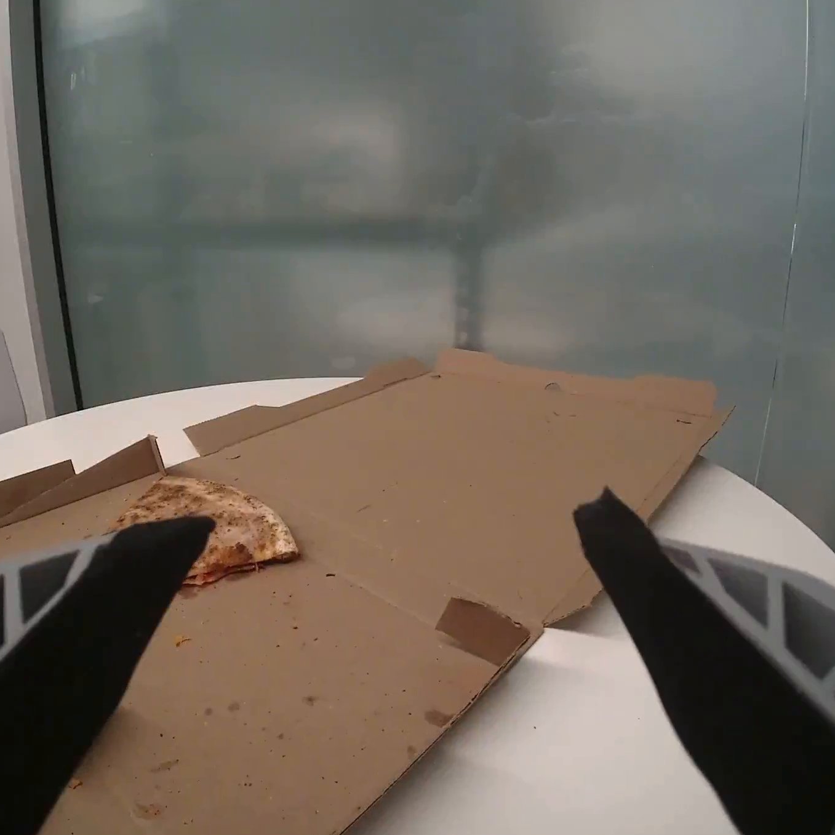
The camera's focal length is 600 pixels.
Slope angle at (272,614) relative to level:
3 degrees
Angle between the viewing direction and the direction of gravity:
68 degrees
